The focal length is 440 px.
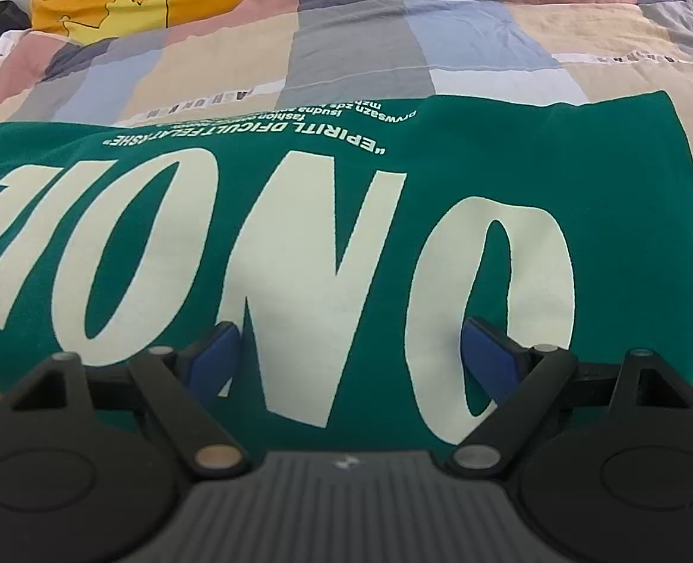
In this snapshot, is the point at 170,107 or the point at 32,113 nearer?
the point at 170,107

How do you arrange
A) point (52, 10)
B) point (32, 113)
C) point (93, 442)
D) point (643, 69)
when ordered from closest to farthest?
point (93, 442), point (643, 69), point (32, 113), point (52, 10)

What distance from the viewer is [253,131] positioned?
0.181 meters

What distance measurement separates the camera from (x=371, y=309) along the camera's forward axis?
136 millimetres

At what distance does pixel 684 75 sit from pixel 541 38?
205 mm

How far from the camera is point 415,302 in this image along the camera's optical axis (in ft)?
0.447

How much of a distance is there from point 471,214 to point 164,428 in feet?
0.410

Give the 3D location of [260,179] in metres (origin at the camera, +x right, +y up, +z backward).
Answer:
(-0.033, 0.038, -0.163)

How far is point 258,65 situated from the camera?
1.668 feet

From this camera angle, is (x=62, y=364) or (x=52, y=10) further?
(x=52, y=10)

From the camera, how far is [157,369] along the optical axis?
8.5cm

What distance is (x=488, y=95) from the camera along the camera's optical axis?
0.392 meters

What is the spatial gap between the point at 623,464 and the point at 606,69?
0.528m

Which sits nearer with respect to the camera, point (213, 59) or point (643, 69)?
point (643, 69)

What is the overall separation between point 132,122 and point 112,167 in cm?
36.7

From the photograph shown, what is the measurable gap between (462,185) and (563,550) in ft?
0.482

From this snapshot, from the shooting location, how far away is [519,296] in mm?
134

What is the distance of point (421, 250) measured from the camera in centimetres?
14.5

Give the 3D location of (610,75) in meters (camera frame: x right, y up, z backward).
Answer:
(0.309, 0.228, -0.403)

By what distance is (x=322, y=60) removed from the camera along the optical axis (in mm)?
482

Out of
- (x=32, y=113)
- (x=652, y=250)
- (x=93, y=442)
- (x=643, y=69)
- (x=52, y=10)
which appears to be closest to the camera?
(x=93, y=442)

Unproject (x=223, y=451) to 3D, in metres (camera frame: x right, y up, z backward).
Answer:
(-0.018, -0.026, -0.061)

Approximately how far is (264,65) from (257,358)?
48.3 cm
